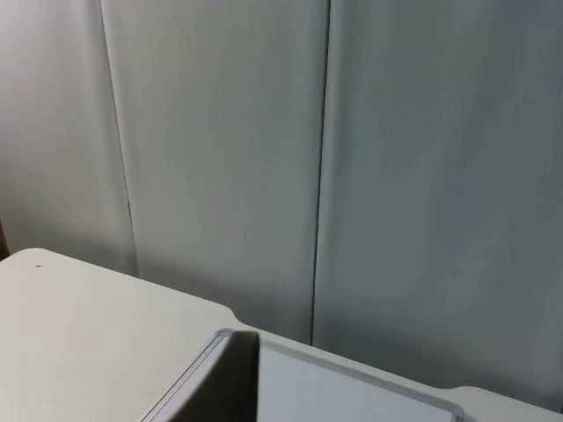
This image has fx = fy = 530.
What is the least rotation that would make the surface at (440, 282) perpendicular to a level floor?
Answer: ~4 deg
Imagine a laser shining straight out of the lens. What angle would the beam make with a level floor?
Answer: ~26 deg
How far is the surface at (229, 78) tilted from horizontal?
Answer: ~87 deg
